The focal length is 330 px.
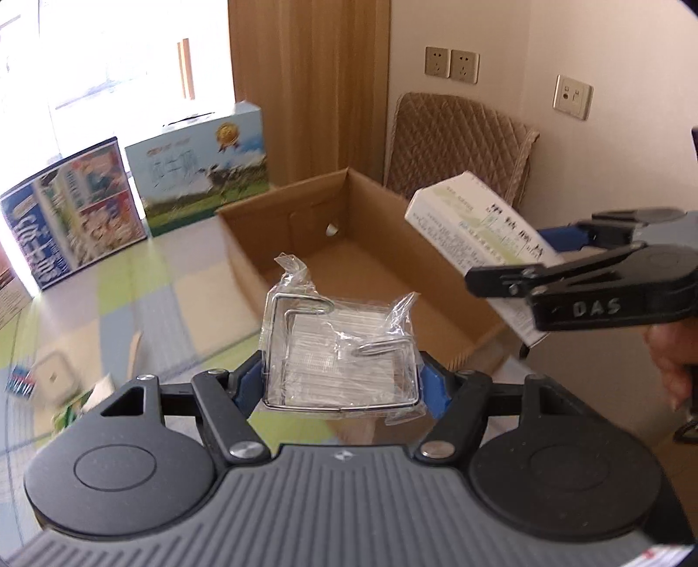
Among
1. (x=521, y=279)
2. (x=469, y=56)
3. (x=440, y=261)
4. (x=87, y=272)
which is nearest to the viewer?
(x=521, y=279)

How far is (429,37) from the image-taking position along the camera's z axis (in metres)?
0.686

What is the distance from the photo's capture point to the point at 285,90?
27.29 inches

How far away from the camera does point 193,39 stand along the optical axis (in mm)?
674

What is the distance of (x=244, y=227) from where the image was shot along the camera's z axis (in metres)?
0.424

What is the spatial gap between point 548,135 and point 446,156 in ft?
0.915

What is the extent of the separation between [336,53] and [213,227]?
0.561 meters

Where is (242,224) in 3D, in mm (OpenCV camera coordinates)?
(-136, -74, 419)

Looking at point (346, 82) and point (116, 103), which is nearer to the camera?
point (346, 82)

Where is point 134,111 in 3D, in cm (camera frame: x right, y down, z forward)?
(-94.5, -76.0, 109.6)

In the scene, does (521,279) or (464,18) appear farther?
(464,18)

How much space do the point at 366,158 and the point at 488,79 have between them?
0.472 meters

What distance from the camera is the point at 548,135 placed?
23.22 inches

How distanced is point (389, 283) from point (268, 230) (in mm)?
191

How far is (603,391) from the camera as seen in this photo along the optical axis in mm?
673

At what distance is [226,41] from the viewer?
0.540 m

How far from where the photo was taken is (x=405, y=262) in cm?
45.1

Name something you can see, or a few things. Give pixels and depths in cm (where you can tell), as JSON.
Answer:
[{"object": "plastic-wrapped wire rack", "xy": [340, 353]}, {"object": "checked table", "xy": [131, 279], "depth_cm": 48.3}, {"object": "open cardboard box", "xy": [349, 244], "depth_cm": 54.0}]
